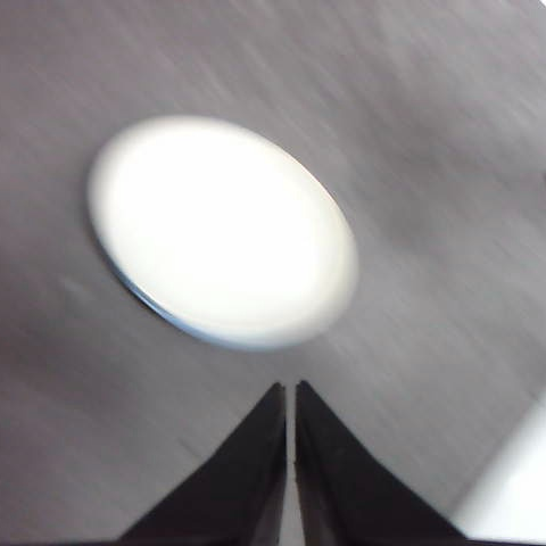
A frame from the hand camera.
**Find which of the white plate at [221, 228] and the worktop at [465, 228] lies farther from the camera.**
the worktop

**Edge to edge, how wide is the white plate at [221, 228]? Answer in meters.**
~0.250 m

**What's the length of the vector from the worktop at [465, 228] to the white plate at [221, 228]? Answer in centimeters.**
~27.7 cm

